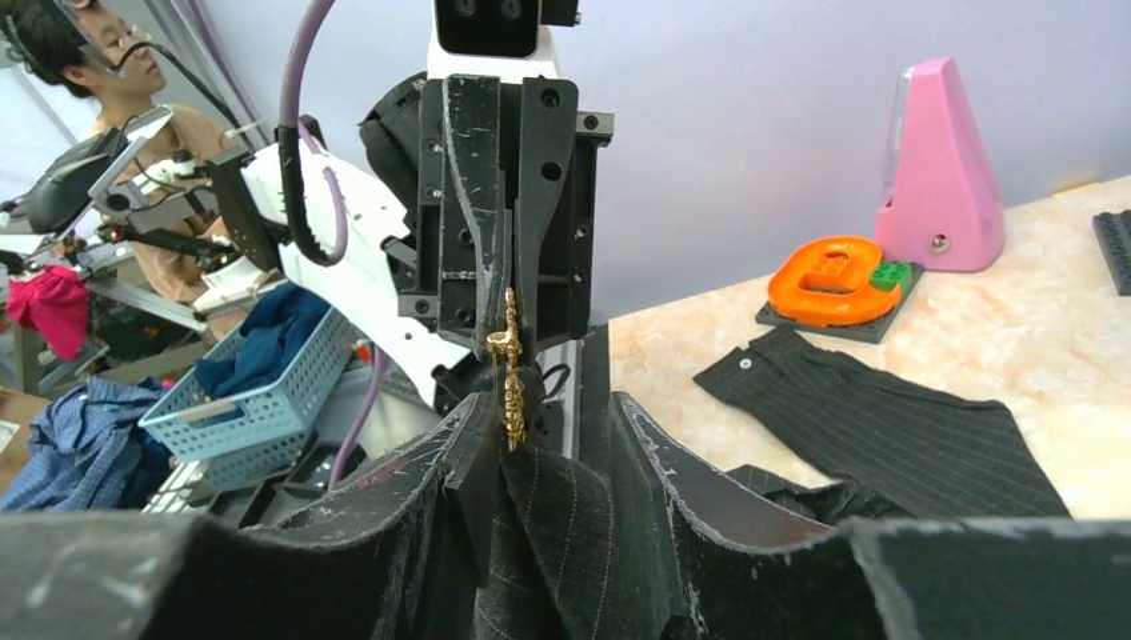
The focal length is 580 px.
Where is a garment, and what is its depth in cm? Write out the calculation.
Pixel: (48, 300)
Opposite edges: (34, 329), (78, 275)
Apparent size = √((78 − 34)² + (329 − 275)²) = 70 px
Actual size ≈ 27.5 cm
Distance from the camera = focal length × actual size / apparent size = 580 × 27.5 / 70 = 227.9 cm
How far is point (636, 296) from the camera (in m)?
0.802
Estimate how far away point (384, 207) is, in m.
0.400
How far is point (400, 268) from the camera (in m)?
0.366
